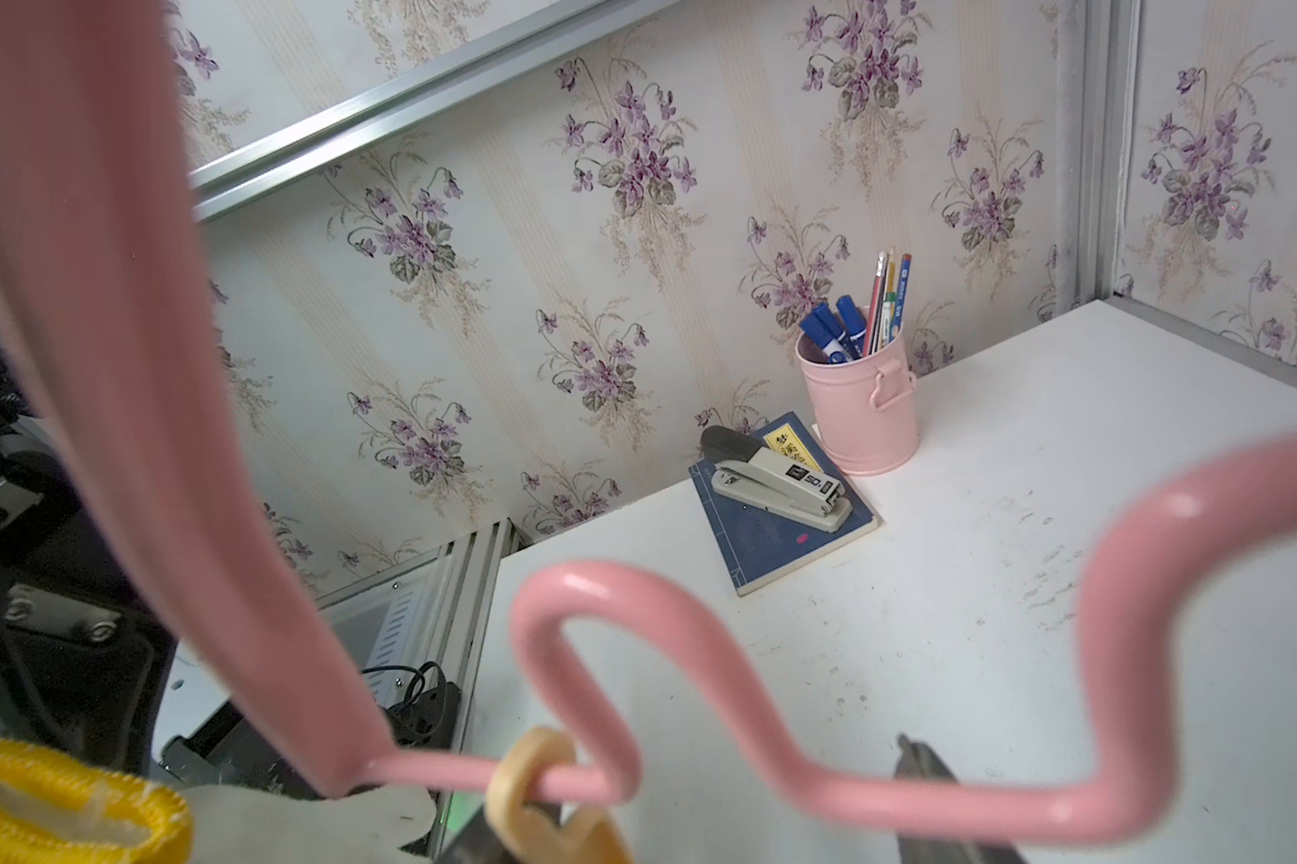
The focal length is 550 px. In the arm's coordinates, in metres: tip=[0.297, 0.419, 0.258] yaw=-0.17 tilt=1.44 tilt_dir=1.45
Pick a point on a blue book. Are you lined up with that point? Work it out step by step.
Blue book: at (764, 544)
Spot straight below the gripper: (721, 773)
Gap right in the image ≈ -0.039 m, ignoring height (the point only appears right of the landing spot because of the viewpoint)
Gap up in the image ≈ 0.306 m
Image right, in the arm's axes = (cos(yaw), sin(yaw)) = (cos(-0.17), sin(-0.17)) = (0.986, -0.169)
Image up, in the arm's axes = (-sin(yaw), cos(yaw)) = (0.169, 0.986)
Move = gap right × image right + gap up × image up = -0.039 × (0.986, -0.169) + 0.306 × (0.169, 0.986) = (0.013, 0.308) m
New position = tip + move = (0.297, 0.419) + (0.013, 0.308) = (0.310, 0.727) m
Distance to move = √(0.013² + 0.308²) = 0.308 m
Lined up (within 0.02 m)? 0.308 ≥ 0.02, so no
